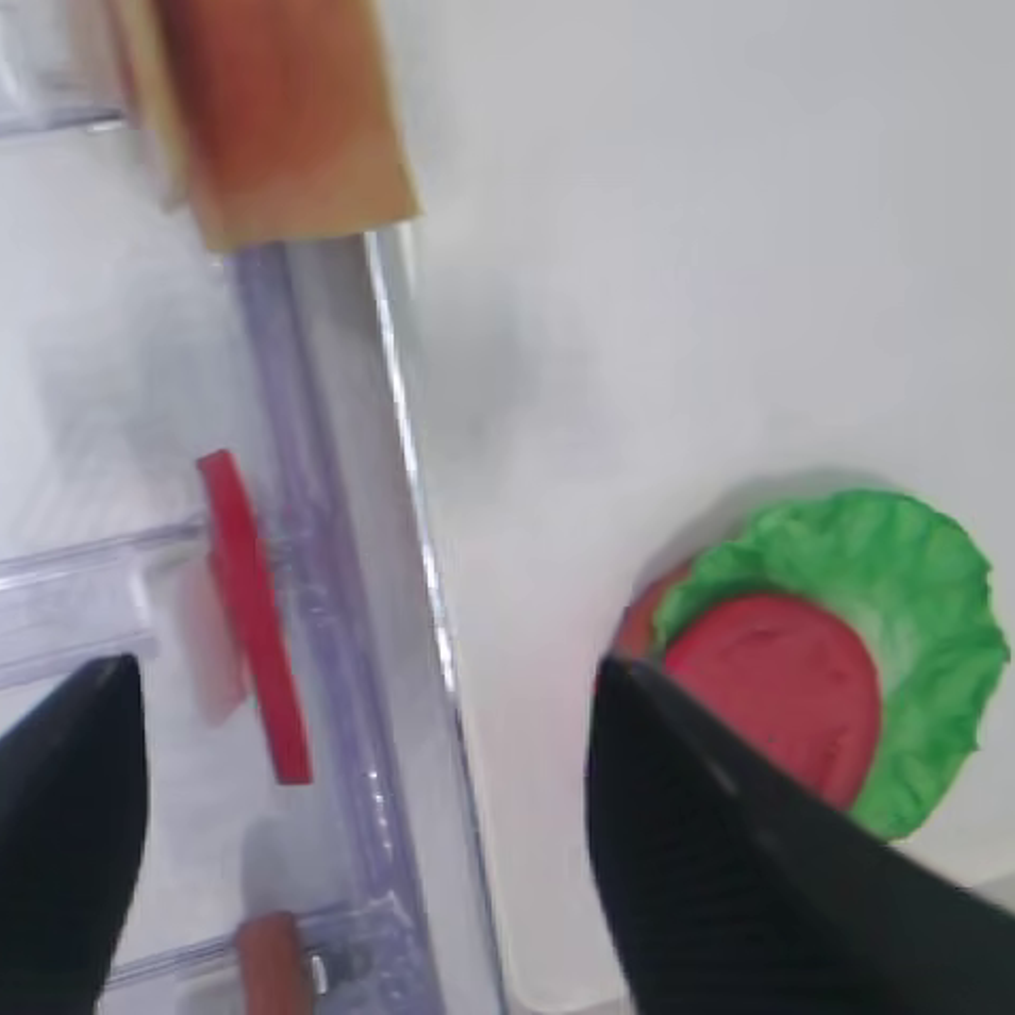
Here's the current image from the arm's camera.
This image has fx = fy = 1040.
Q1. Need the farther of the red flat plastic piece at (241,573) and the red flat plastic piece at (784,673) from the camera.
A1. the red flat plastic piece at (784,673)

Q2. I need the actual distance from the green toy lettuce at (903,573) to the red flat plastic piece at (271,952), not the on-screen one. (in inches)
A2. about 8.4 inches

